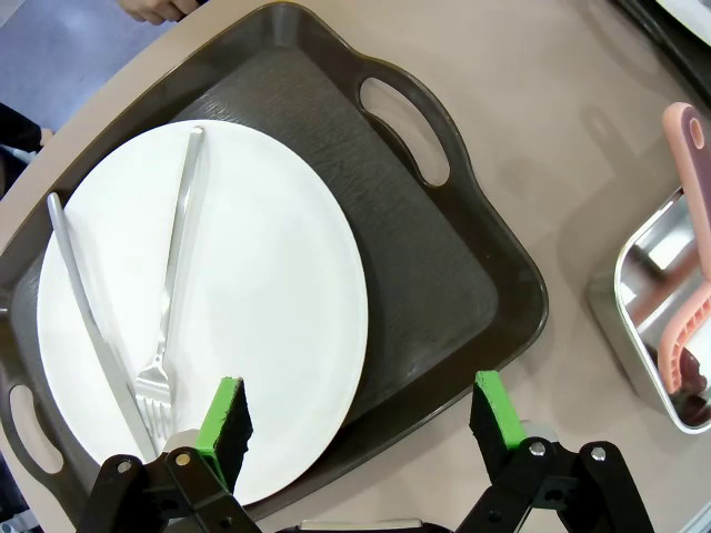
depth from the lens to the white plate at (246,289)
Estimated at 9.5 in.
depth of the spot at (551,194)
Estimated at 9.3 in.
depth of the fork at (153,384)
Estimated at 9.7 in.
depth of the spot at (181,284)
Estimated at 9.9 in.
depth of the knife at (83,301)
Estimated at 9.8 in.
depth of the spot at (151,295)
Estimated at 10.0 in.
